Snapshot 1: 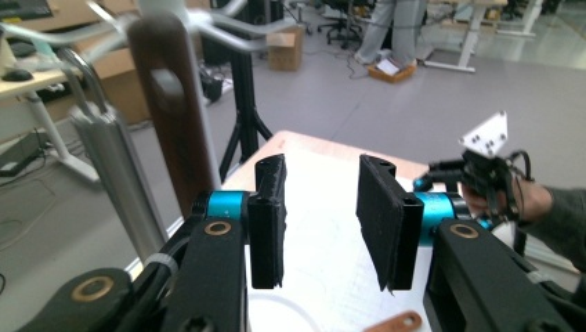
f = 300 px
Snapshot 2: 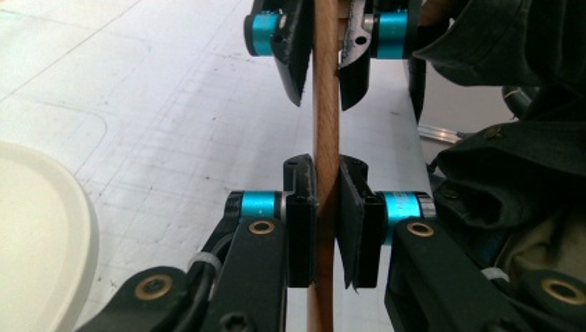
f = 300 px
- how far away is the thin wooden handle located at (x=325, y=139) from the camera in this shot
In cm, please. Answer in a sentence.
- The thin wooden handle located at (x=325, y=139) sits 9 centimetres from the camera.
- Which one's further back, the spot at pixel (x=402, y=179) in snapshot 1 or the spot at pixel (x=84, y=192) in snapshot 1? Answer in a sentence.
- When the spot at pixel (x=402, y=179) in snapshot 1 and the spot at pixel (x=84, y=192) in snapshot 1 are compared by camera distance, the farther is the spot at pixel (x=84, y=192) in snapshot 1.
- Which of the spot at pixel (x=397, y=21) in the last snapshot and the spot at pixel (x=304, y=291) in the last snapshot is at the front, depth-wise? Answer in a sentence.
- For the spot at pixel (x=397, y=21) in the last snapshot versus the spot at pixel (x=304, y=291) in the last snapshot, closer to the camera is the spot at pixel (x=397, y=21) in the last snapshot.
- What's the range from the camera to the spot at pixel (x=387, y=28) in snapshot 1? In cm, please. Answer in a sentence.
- The camera sees the spot at pixel (x=387, y=28) in snapshot 1 at a depth of 302 centimetres.
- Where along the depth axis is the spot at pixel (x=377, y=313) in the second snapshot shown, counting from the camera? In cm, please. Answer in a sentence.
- The spot at pixel (x=377, y=313) in the second snapshot shown is at a depth of 18 centimetres.
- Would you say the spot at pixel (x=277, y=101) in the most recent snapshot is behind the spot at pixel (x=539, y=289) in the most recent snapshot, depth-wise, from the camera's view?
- Yep.
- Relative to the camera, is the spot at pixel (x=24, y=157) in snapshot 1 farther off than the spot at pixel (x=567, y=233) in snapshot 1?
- Yep.
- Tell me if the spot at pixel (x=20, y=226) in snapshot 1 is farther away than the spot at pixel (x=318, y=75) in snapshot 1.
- Nope.
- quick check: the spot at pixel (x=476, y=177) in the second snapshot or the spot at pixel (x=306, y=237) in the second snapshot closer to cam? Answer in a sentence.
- Measured from the camera, the closer of the spot at pixel (x=476, y=177) in the second snapshot and the spot at pixel (x=306, y=237) in the second snapshot is the spot at pixel (x=306, y=237) in the second snapshot.
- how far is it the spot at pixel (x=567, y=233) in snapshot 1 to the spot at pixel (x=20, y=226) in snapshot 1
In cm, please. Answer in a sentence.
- The distance from the spot at pixel (x=567, y=233) in snapshot 1 to the spot at pixel (x=20, y=226) in snapshot 1 is 194 centimetres.
